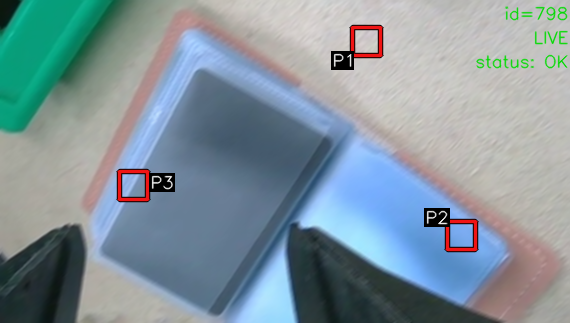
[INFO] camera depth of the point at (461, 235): 0.189 m
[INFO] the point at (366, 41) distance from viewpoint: 0.208 m
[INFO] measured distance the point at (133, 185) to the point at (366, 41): 0.100 m
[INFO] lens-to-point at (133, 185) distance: 0.213 m
